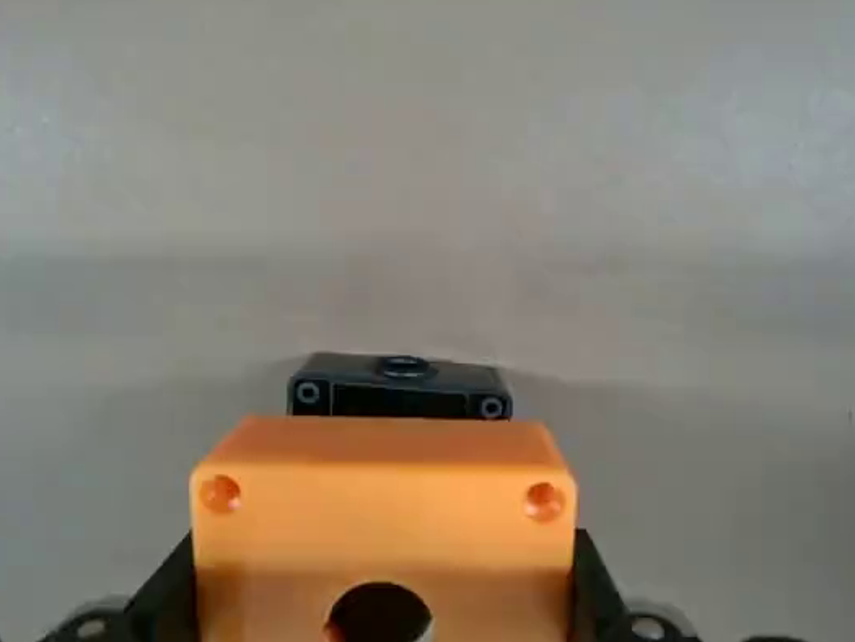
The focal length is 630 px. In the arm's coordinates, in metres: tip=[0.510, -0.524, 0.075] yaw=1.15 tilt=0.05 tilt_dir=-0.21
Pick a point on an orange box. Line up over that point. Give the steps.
Orange box: pixel (313, 509)
Spot straight below the gripper: (392, 544)
Gap right in the picture ≈ -0.013 m
Gap up in the picture ≈ 0.023 m
Picture right, in the arm's axes = (cos(yaw), sin(yaw)) = (cos(1.15), sin(1.15)) = (0.408, 0.913)
Picture up, in the arm's axes = (-sin(yaw), cos(yaw)) = (-0.913, 0.408)
Move = gap right * picture right + gap up * picture up = -0.013 * (0.408, 0.913) + 0.023 * (-0.913, 0.408) = (-0.026, -0.002) m
Goal = tip + move = (0.510, -0.524) + (-0.026, -0.002) = (0.484, -0.526) m
Distance to move = sqrt((-0.026)^2 + (-0.002)^2) = 0.026 m
Lined up to begin with (within 0.02 m)? 0.026 >= 0.02, so no
